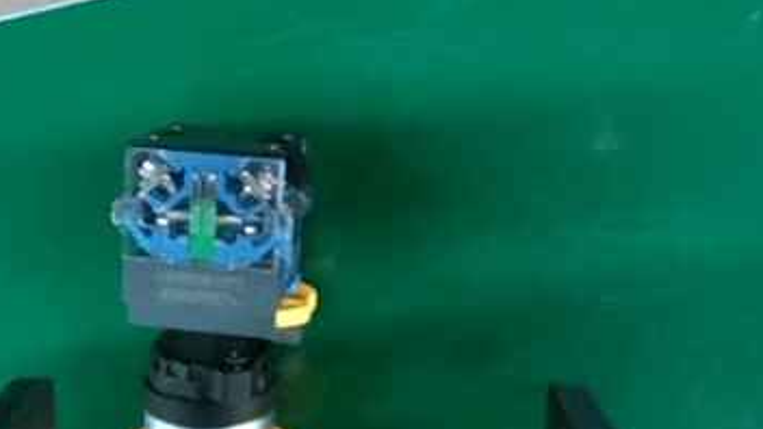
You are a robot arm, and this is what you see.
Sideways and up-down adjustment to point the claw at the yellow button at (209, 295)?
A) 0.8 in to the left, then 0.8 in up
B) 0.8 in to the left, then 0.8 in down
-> A)
